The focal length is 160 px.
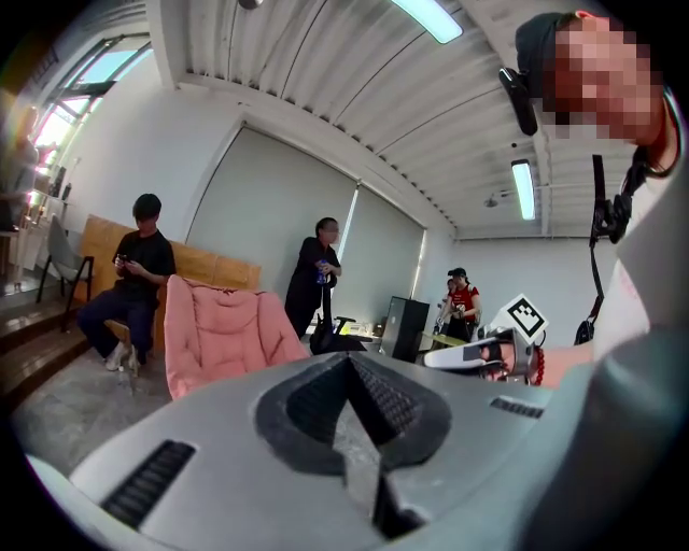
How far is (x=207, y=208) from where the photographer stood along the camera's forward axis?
1309 mm

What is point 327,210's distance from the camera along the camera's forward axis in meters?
1.95

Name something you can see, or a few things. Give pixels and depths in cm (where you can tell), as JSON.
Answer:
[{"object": "seated person", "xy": [135, 268]}, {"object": "standing person", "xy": [315, 274], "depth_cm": 143.7}, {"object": "wooden bench", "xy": [98, 231]}]

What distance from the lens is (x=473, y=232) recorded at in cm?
270.5

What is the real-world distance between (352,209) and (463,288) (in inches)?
71.08

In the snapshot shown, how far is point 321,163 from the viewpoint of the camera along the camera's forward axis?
185.0cm

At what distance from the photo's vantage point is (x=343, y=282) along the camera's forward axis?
211.4 cm

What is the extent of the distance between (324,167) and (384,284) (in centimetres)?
188.4

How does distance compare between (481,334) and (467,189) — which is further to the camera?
(467,189)

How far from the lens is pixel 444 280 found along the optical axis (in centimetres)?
295.7

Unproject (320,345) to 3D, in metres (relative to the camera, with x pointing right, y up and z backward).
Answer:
(-0.201, -0.636, -1.345)

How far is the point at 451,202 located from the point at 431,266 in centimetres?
117.2

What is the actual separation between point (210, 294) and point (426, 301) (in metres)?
3.02

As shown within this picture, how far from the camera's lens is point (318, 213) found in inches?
74.55

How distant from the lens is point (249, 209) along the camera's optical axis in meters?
1.52

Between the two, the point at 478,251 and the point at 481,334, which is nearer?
the point at 481,334

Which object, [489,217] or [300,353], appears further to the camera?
[489,217]

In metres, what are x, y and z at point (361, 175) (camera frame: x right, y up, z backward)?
(0.246, 1.343, -2.018)
